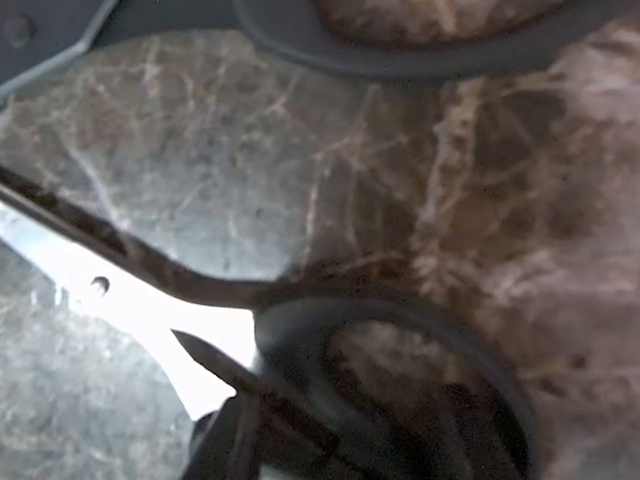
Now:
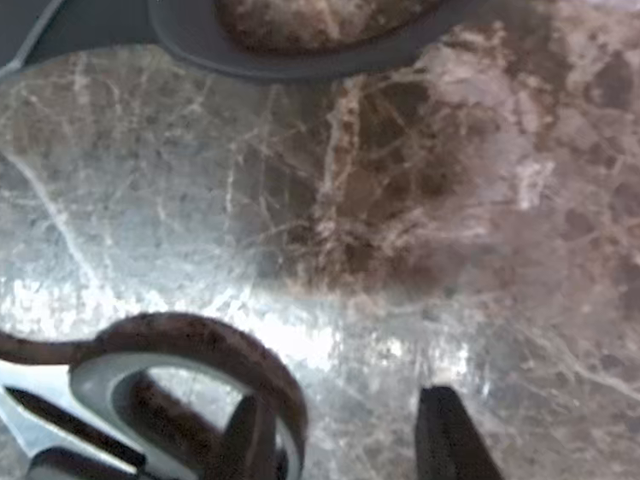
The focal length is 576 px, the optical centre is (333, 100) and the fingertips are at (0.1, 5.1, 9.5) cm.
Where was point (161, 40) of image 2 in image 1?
[243, 25]
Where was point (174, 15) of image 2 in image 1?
out of view
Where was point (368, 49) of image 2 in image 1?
[491, 46]
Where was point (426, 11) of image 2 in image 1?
[570, 2]
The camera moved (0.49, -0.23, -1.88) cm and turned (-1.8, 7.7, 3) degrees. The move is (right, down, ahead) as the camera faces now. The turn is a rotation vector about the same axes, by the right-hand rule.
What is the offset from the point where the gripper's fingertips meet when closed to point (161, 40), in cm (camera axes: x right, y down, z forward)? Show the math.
In image 1: (243, 25)
Lens distortion: small
Corrected for the turn = (243, 25) rotated by (1.8, -7.7, -3) degrees = (156, 11)
Shift in y = 11 − 40 = -29 px
Pixels from centre = 11 − 100 = -89 px
Depth = (focal length × move down − pixels from centre × move ahead) ÷ shift = (576 × (-0.23) − (-89) × (-1.88)) ÷ (-29) = (-132.48 − 167.32) ÷ (-29) = -299.8 ÷ (-29) = 10.3 cm
Right of the camera = (x − centre x) × depth ÷ focal length = (161 − 333) × 10.3 ÷ 576 = -3.1 cm
Down from the camera = (y − centre y) × depth ÷ focal length = (40 − 100) × 10.3 ÷ 576 = -1.1 cm
From the fingertips = (right, down, depth) − fingertips = (-3.1, -1.1, 10.3) − (0.1, 5.1, 9.5) = (-3.2, -6.2, 0.8) cm
Between the fingers? no
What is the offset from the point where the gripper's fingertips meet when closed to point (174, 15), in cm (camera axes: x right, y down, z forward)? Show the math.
In image 1: out of view, so can't triangulate
Estimated depth ≈ 9.8 cm
Right of the camera ≈ -2.7 cm
Down from the camera ≈ -1.3 cm
From the fingertips = (right, down, depth) − fingertips = (-2.7, -1.3, 9.8) − (0.1, 5.1, 9.5) = (-2.8, -6.4, 0.3) cm
Between the fingers? no
